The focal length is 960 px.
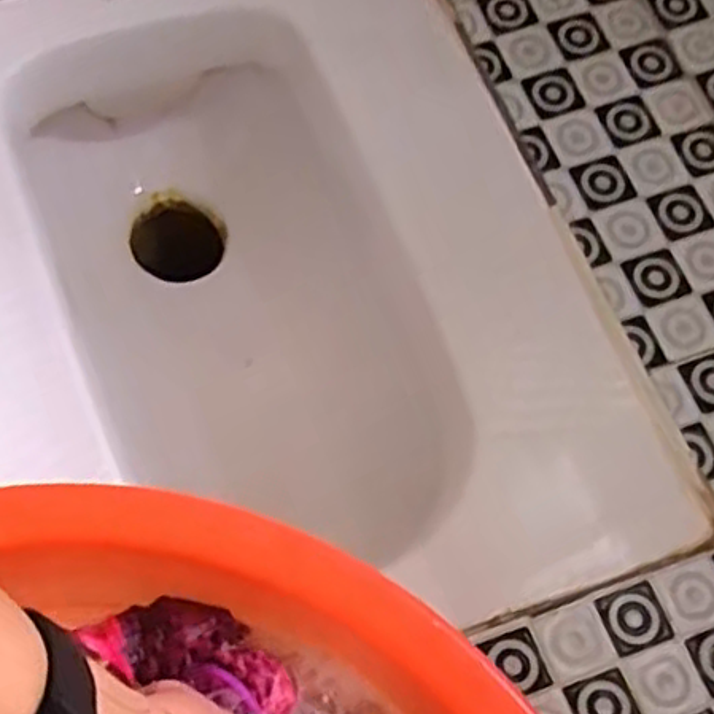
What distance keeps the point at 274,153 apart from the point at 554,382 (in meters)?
0.29

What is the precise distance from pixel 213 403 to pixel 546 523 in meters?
0.32

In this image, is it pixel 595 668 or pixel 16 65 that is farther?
pixel 16 65

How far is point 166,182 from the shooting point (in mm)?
782

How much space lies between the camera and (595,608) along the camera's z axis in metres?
0.52

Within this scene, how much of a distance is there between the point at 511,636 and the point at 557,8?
43.8 centimetres

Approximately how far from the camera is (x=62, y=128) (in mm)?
719

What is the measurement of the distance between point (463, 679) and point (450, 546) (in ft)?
0.62

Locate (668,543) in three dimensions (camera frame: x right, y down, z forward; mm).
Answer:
(173, 105, 546)

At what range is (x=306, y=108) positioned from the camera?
2.318 feet

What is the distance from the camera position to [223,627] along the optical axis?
40.8cm

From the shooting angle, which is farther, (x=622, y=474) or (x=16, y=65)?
(x=16, y=65)

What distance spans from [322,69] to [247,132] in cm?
8.7

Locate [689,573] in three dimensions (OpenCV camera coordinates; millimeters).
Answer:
(182, 120, 537)

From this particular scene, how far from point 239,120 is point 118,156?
10.1 centimetres

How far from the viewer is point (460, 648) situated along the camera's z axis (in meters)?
0.36

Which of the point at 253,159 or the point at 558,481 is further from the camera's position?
the point at 253,159

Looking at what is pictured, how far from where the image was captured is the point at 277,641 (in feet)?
1.34

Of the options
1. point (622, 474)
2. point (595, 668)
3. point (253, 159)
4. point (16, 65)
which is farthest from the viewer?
point (253, 159)

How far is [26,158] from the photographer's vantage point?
65.7 centimetres

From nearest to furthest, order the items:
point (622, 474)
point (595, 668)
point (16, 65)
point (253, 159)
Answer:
1. point (595, 668)
2. point (622, 474)
3. point (16, 65)
4. point (253, 159)

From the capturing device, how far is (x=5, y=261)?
1.950 ft

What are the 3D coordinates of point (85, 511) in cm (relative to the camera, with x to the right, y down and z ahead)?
(-11.0, 6.2, 37.5)
